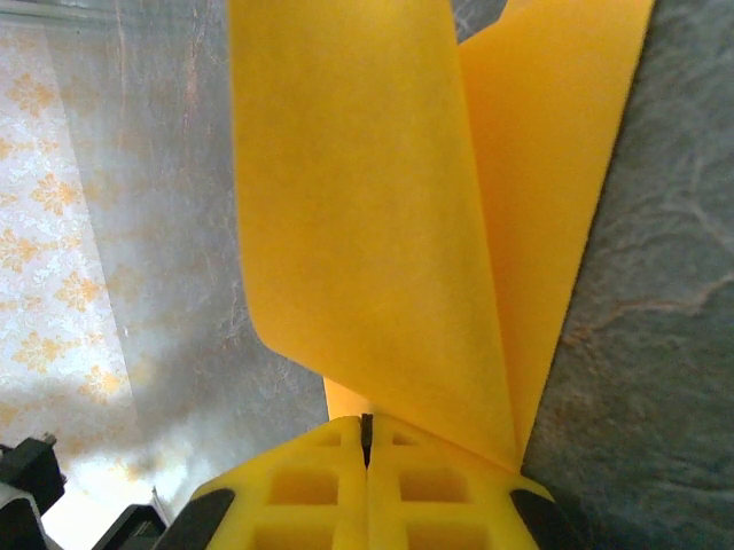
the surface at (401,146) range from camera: 64 mm
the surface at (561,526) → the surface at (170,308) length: 258 mm
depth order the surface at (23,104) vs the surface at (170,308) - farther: The surface at (23,104)
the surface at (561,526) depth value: 56 mm
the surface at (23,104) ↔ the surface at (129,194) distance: 479 mm
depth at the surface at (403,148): 64 mm
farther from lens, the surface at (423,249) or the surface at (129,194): The surface at (129,194)
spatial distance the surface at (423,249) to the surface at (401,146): 15 mm
